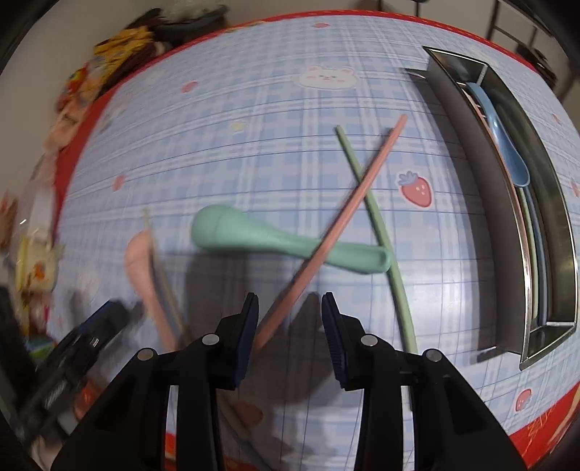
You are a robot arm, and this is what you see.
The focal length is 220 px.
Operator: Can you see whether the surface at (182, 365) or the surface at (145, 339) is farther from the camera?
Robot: the surface at (145, 339)
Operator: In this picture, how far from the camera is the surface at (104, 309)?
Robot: 0.111 m
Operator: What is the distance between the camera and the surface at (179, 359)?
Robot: 0.065 m
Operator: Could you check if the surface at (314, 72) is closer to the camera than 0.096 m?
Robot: no
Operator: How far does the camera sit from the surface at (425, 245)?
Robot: 0.129 m
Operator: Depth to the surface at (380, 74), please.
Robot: 0.172 m
